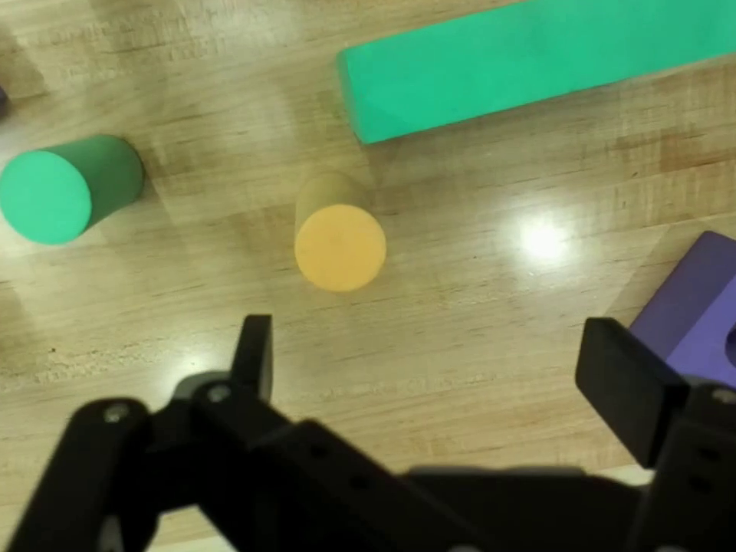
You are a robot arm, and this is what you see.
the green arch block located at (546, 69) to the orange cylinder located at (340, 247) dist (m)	0.102
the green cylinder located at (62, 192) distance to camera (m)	0.215
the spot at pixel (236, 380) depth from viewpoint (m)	0.118
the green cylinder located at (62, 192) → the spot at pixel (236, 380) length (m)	0.146
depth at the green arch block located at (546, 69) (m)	0.216
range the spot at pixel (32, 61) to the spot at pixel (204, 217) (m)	0.112
